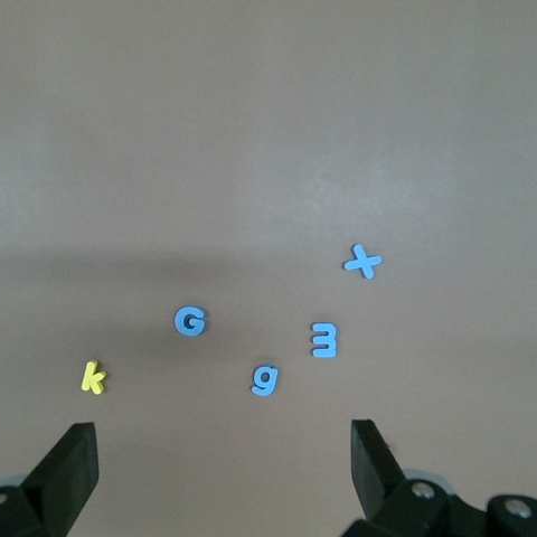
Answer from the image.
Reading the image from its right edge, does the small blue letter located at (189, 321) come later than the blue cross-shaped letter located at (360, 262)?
Yes

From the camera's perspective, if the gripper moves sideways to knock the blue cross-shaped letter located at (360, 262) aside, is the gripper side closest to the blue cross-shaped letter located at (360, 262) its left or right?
Right

